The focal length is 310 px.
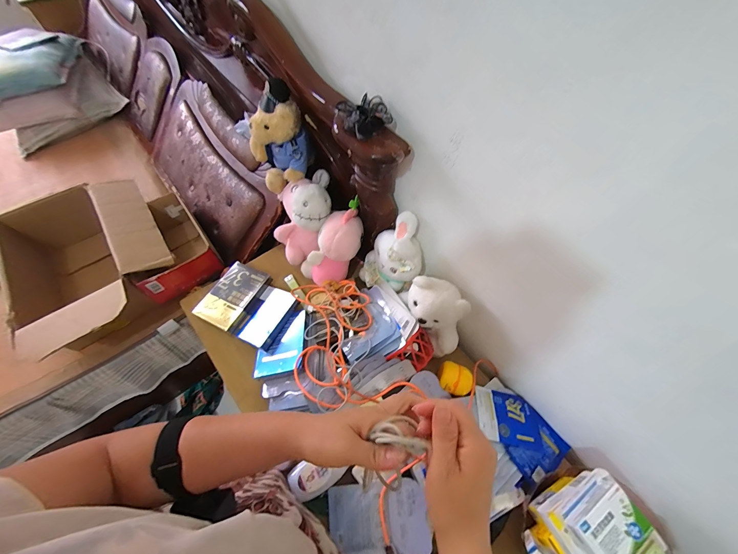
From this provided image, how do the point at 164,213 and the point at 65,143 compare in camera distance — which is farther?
the point at 65,143

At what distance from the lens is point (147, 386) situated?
1.00 metres

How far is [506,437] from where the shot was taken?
0.66 meters

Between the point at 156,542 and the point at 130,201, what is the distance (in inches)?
40.69

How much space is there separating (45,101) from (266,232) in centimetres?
124.1

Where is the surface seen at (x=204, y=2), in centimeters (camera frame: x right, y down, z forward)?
(-47.9, -80.1, 91.4)

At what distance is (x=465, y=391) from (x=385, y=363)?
0.630ft

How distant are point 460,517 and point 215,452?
0.23 metres

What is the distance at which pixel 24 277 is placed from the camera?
3.238ft

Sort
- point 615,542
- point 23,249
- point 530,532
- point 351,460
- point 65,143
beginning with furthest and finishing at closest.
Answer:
point 65,143
point 23,249
point 530,532
point 615,542
point 351,460

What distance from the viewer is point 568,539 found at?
0.51 m

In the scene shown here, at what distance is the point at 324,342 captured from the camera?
70.8cm

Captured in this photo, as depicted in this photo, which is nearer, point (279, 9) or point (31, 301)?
point (279, 9)

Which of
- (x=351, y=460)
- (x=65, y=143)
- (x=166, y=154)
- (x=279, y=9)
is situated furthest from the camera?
(x=65, y=143)

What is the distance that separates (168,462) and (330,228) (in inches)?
20.84

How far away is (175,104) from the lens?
3.628ft

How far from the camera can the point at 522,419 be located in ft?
2.27

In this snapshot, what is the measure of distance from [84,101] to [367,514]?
1.89 metres

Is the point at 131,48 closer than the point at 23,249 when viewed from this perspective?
No

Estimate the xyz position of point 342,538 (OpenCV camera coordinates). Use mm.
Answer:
(-50, 497, 596)

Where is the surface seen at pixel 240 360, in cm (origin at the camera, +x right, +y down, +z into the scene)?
(-38.2, 24.9, 93.3)

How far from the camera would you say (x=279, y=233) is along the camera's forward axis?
810 millimetres

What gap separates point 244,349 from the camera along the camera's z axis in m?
0.92
